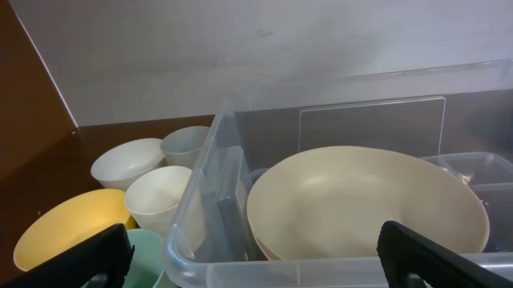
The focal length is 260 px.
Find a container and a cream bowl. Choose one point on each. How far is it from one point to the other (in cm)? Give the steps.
Container: pixel (277, 271), depth: about 13.0 cm
Cream bowl: pixel (361, 199), depth: about 30.7 cm
Gap across the image: about 11.3 cm
Depth gap = 30.7 - 13.0 = 17.7 cm
Distance = sqrt(gap across the image^2 + depth gap^2) = sqrt(11.3^2 + 17.7^2) = 21.0 cm
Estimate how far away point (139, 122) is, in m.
0.69
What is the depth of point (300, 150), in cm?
38.6
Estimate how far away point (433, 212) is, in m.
0.25
